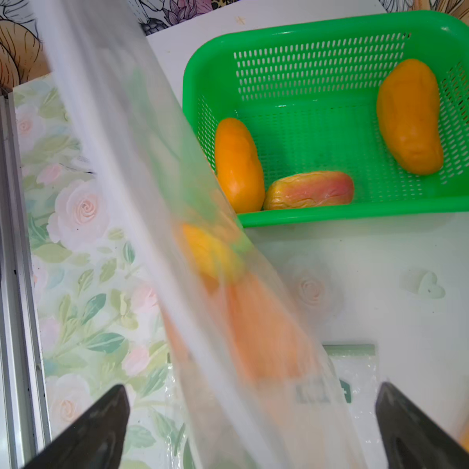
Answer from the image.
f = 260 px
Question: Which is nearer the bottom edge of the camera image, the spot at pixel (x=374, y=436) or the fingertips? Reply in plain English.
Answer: The spot at pixel (x=374, y=436) is closer to the bottom edge than the fingertips.

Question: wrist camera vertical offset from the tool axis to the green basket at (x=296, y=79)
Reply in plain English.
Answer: In the end effector frame, the vertical misalignment between the approach axis and the green basket is 0.121 metres up.

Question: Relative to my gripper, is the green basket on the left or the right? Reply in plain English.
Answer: Aligning the TCP with the green basket requires a shift to the right.

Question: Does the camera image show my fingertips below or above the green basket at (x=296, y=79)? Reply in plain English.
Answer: The fingertips appear below the green basket at (x=296, y=79) in the camera image.

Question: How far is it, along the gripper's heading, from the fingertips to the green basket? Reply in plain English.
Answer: Ignoring sideways offset, the green basket is ahead of the fingertips along the approach axis by 0.402 metres.

